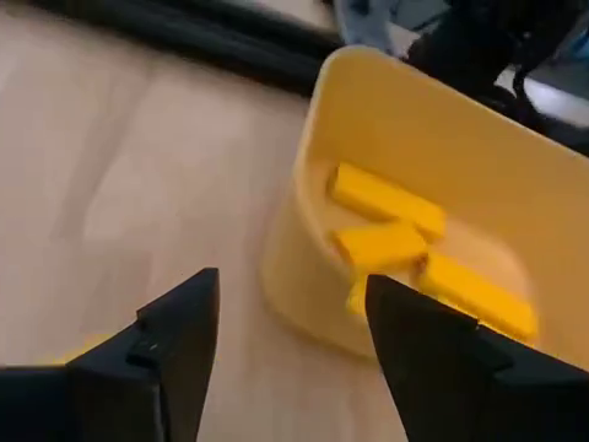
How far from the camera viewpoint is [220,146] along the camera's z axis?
240mm

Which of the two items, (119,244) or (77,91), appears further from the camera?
(77,91)

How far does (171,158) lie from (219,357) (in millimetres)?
112

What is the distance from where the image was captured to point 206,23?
0.28 metres

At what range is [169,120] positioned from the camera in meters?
0.23

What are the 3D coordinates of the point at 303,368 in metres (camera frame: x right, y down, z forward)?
(0.004, 0.069, 0.186)

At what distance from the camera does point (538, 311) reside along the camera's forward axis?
28.2cm

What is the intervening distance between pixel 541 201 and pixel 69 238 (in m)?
0.30

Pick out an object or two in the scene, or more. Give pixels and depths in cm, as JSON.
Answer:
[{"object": "yellow tray", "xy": [408, 135], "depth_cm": 26.5}]

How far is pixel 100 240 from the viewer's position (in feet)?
0.58

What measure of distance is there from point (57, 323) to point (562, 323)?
0.968 ft

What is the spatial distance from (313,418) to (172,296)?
0.12 metres

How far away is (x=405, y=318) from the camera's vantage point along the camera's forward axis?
85mm

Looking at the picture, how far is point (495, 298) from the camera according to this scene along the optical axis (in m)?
0.26

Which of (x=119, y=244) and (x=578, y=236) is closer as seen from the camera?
(x=119, y=244)

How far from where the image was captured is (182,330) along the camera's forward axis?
71 millimetres

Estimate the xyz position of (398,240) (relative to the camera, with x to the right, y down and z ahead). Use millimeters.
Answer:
(62, 12, 246)

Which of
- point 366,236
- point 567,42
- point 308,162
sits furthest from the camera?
point 567,42
